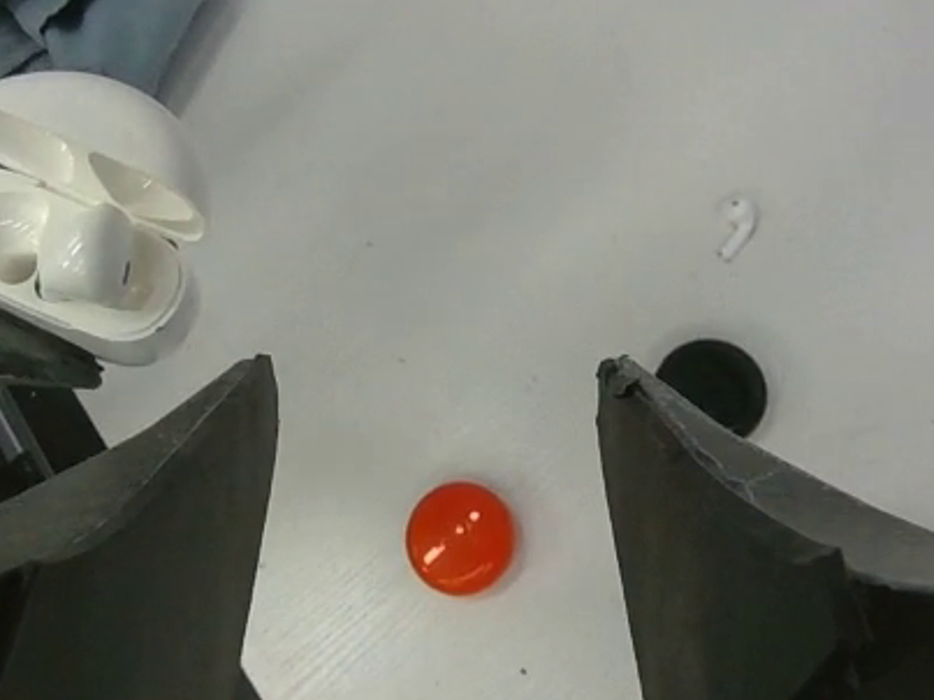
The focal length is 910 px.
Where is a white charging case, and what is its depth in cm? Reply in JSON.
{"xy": [79, 142], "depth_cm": 14.1}
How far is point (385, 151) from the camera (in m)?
0.501
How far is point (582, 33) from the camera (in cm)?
49.9
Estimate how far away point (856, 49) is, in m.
0.456
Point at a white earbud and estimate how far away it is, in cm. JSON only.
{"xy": [84, 258], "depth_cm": 14.5}
